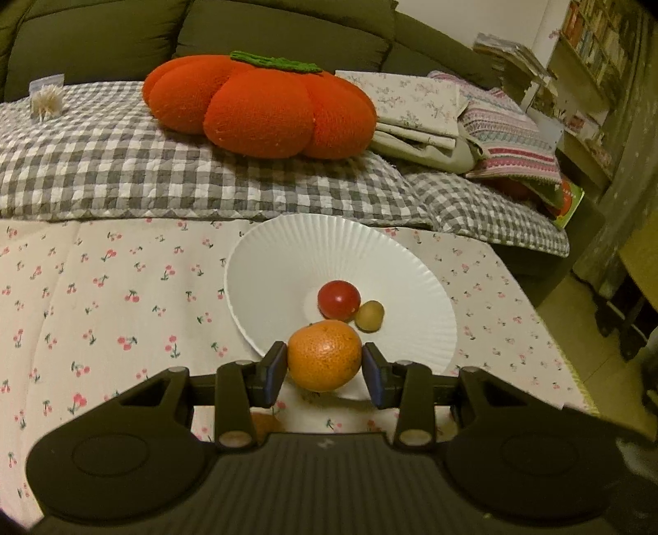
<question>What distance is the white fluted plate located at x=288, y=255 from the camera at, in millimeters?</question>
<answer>294</answer>
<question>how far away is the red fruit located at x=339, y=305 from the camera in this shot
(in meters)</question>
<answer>0.264</answer>
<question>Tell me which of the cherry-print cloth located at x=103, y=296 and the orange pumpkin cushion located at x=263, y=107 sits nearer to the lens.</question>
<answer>cherry-print cloth</answer>
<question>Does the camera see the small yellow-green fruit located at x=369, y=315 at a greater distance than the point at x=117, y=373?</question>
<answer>yes</answer>
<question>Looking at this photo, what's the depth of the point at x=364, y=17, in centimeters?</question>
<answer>63.5</answer>
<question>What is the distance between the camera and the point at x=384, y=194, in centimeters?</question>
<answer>43.0</answer>
